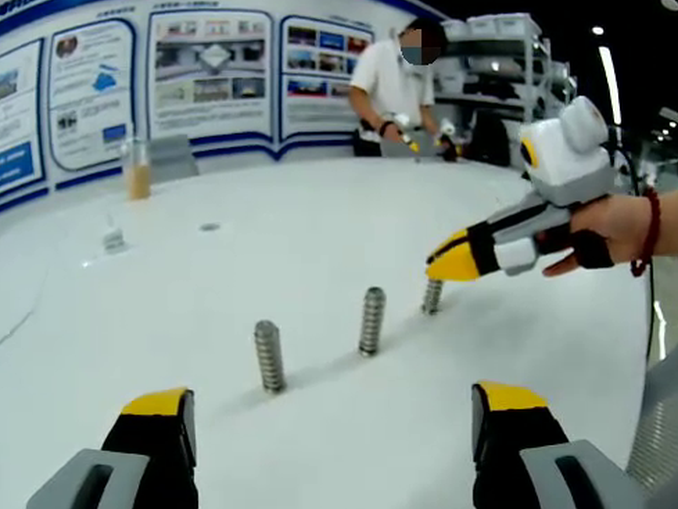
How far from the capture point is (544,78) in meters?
2.139

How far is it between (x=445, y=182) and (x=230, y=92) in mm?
1755

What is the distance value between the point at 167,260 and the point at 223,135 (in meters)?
1.919

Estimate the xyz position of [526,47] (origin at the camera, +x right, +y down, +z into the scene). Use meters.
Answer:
(1.403, -1.513, 1.435)

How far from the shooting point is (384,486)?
12.5cm

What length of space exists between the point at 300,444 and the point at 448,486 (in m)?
0.093

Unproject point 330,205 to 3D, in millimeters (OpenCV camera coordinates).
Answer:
(-17, -98, 592)

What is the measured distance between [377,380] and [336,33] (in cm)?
274.3

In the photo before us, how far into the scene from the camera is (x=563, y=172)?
0.159 metres

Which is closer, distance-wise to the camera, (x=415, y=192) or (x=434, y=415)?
(x=434, y=415)

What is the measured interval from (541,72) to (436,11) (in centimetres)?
143.7

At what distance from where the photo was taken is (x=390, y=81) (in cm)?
131.6

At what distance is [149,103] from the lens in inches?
59.38

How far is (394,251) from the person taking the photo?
401 millimetres

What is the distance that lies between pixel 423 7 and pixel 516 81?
145.2 cm

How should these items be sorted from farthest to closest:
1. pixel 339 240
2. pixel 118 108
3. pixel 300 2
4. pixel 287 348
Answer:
pixel 300 2, pixel 118 108, pixel 339 240, pixel 287 348

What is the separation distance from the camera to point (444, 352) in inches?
8.87

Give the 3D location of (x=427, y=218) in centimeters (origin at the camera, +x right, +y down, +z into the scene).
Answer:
(16.9, -6.8, 54.1)

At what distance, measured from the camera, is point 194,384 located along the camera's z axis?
0.183 metres

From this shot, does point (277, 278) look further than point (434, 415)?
Yes

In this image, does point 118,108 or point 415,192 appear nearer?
point 415,192

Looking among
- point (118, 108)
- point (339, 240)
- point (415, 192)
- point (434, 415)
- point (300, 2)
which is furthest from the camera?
point (300, 2)

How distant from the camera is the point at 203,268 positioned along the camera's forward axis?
0.342 m
